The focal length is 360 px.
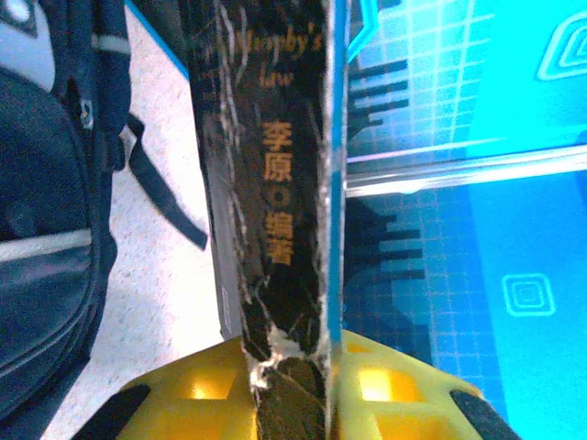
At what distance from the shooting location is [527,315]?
2.121ft

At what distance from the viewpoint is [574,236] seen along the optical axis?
662 mm

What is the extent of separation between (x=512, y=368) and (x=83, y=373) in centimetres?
67.1

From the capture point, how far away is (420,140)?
68.6 centimetres

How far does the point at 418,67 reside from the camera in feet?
1.694

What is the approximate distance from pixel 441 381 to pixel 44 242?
0.722 ft

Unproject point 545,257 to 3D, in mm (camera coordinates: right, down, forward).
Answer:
(475, 71, 667)

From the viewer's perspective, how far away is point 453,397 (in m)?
0.060

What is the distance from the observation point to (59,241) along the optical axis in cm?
21.2

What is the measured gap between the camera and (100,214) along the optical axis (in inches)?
10.04

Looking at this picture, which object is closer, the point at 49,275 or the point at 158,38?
the point at 49,275

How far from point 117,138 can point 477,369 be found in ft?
2.255

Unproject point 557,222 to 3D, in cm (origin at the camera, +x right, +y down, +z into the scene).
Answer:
(50.7, 0.5, 67.9)

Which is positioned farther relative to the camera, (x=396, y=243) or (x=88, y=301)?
(x=396, y=243)

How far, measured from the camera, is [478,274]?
27.35 inches

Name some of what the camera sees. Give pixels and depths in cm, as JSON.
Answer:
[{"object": "bag", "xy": [46, 229], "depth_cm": 20.6}]

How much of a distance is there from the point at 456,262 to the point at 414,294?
0.106 m

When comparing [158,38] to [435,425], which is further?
[158,38]
